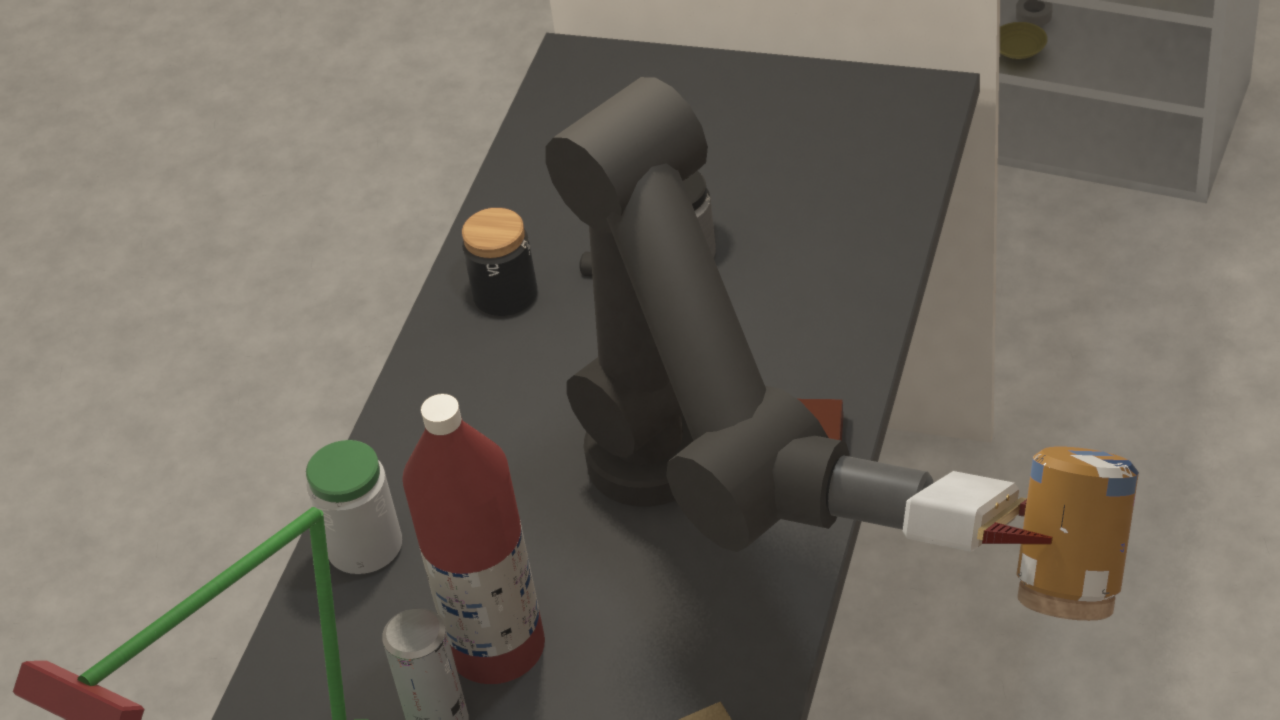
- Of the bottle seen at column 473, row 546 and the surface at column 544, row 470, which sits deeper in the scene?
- the surface at column 544, row 470
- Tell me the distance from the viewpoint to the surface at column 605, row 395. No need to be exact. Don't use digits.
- seven feet
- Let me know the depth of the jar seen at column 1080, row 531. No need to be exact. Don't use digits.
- five feet
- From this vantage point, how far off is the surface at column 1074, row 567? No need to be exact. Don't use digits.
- five feet
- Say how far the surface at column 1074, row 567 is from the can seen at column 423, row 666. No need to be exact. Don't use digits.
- two feet
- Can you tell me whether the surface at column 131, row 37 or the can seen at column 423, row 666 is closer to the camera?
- the can seen at column 423, row 666
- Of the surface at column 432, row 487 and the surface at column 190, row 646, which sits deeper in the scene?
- the surface at column 190, row 646
